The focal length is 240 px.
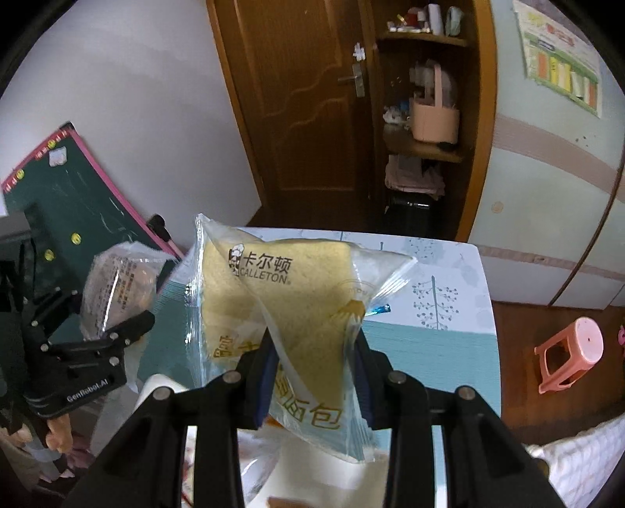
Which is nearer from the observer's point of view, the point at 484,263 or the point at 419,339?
the point at 419,339

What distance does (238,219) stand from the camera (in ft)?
5.013

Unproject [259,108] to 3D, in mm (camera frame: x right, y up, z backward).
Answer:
(-332, 987, -1206)

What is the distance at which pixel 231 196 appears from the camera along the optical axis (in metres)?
1.409

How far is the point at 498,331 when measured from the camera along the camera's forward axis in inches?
34.99

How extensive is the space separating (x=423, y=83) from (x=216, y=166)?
115.2 centimetres

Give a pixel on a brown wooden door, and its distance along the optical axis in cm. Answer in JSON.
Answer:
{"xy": [312, 98], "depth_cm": 109.5}

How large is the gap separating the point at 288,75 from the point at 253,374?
1.463 meters

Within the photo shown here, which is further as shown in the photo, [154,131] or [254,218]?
[254,218]

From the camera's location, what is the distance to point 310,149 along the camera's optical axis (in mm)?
1354

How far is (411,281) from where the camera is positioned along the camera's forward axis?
15.29 inches

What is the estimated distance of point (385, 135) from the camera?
0.828 m

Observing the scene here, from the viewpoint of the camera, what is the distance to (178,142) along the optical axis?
913 mm

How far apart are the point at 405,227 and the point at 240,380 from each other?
3.797 feet

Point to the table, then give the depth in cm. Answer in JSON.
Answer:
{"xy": [442, 312], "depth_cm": 33.6}

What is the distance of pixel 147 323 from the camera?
6.02 inches

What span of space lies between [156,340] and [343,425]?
1.392ft

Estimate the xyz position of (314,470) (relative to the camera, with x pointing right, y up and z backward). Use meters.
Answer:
(0.001, -0.244, -0.214)

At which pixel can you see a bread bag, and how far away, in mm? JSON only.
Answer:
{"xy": [281, 304], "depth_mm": 117}

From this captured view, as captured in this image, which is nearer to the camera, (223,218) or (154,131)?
(154,131)
